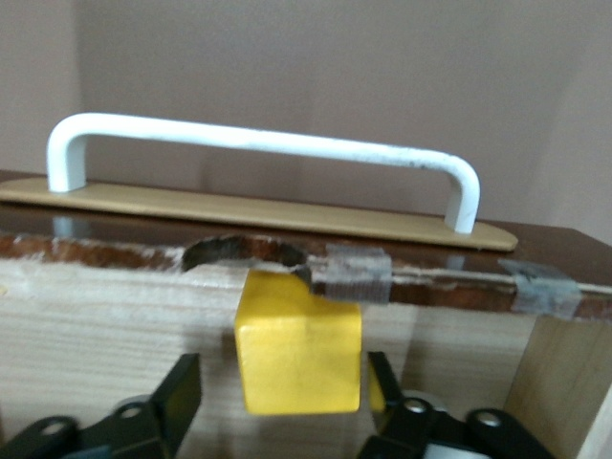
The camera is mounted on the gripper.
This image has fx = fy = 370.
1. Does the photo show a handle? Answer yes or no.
yes
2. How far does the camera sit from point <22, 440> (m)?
approx. 0.097m
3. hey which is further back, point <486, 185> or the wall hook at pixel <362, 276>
I don't see a wall hook.
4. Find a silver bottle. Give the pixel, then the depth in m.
I don't see any silver bottle in this image.
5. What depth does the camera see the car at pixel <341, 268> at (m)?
I can't spot any car.
